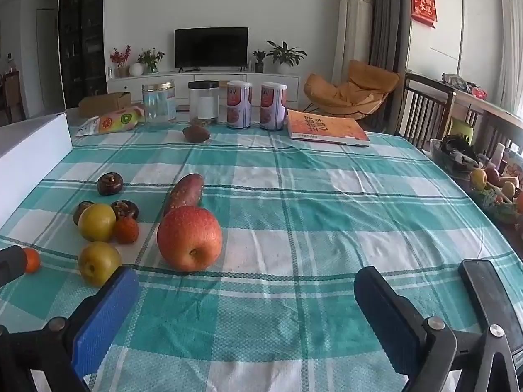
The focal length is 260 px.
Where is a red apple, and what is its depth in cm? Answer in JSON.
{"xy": [189, 238], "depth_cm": 22.7}
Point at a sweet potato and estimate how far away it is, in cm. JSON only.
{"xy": [186, 192], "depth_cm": 33.1}
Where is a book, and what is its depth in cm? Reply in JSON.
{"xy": [315, 127], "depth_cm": 60.6}
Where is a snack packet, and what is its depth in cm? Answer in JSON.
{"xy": [122, 119], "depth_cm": 61.6}
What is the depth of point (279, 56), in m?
2.558
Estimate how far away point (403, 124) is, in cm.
203.1
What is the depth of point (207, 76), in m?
2.670
